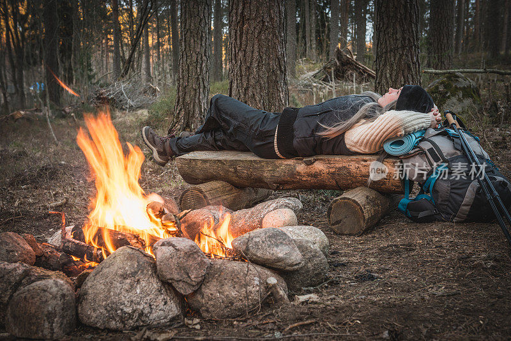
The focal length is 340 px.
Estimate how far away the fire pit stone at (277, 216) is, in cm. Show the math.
Opposite edges: (261, 222), (297, 218)
Physical size ≈ 36.3 cm
Size in the image = √((297 − 261)² + (222 − 218)²) = 36 px
Distance = focal length × physical size ÷ size in the image = 340 × 36.3 ÷ 36 = 342.8 cm
